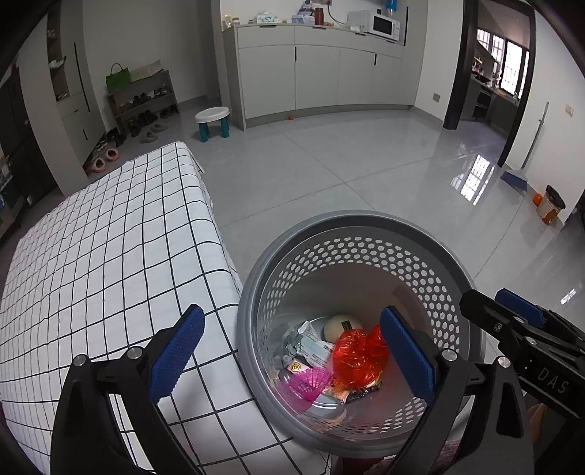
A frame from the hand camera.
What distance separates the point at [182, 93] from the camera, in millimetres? 2109 mm
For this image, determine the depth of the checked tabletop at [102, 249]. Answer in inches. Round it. 10 in
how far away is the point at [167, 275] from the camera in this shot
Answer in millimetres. 237 mm
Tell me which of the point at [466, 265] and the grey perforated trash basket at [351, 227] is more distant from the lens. the point at [466, 265]
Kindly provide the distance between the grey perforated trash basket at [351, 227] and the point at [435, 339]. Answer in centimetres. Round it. 20 cm
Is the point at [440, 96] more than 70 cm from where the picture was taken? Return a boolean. true
